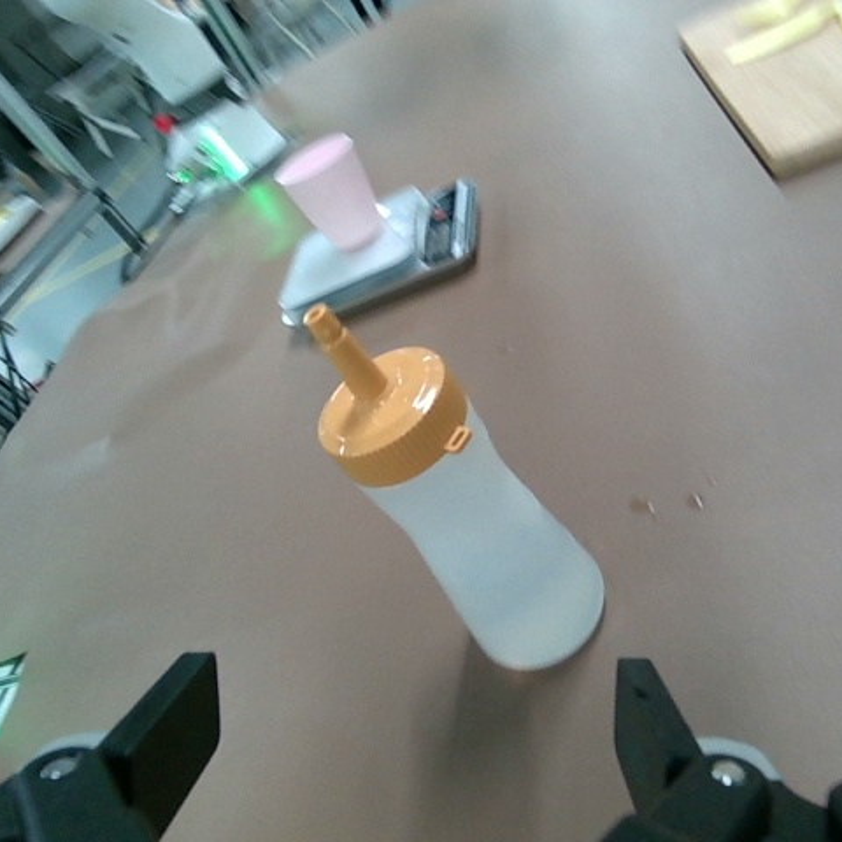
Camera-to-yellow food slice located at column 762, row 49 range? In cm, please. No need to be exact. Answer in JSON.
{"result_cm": 61}
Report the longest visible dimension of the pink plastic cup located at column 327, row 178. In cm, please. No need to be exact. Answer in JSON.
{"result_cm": 11}
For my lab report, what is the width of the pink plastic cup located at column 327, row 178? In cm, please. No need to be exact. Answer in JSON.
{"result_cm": 7}
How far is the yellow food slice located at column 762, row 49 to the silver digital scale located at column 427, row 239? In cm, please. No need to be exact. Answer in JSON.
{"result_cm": 35}
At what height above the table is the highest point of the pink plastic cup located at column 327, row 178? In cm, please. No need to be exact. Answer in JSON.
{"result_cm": 12}
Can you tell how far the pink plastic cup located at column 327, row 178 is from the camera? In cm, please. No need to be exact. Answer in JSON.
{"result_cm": 60}
